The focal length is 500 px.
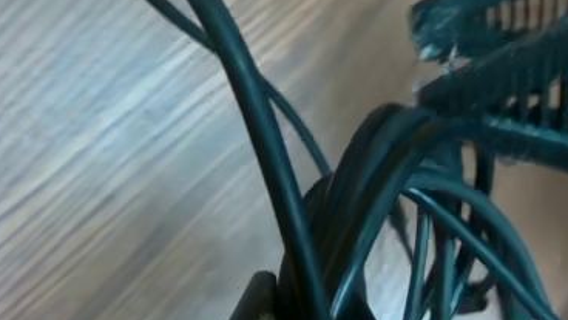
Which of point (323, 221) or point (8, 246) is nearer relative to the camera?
point (323, 221)

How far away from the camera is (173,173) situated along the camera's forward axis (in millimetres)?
318

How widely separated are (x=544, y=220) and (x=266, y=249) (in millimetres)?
226

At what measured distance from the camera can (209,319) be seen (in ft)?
1.047

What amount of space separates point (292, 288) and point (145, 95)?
0.845 ft

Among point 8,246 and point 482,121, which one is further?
point 8,246

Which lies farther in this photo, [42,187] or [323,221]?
[42,187]

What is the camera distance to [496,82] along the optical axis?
117 millimetres

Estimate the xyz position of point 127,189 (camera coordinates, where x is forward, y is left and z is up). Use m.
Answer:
(0.311, 0.094, -0.017)

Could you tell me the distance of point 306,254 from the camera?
7.9cm

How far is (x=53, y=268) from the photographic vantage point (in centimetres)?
29.8

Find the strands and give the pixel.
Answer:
(344, 200)

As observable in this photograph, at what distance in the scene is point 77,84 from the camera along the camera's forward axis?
0.306 m

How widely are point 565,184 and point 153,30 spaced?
13.35 inches

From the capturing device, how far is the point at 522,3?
15.7 centimetres

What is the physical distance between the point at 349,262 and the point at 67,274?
0.259 meters

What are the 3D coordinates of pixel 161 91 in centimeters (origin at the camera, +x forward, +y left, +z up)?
(31.8, 7.7, 4.3)

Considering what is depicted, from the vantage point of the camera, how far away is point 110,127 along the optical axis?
1.015 ft
